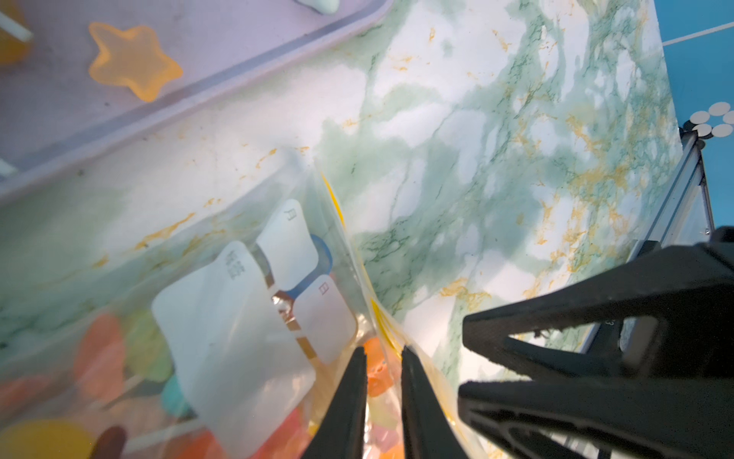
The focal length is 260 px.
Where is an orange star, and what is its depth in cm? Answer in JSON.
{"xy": [133, 64], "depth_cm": 7.9}
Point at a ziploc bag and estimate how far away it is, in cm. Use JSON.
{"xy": [241, 364], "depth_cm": 7.7}
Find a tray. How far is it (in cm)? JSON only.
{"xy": [218, 37], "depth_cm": 9.2}
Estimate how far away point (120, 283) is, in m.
0.08
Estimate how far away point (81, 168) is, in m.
0.08
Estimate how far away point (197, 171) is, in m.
0.09
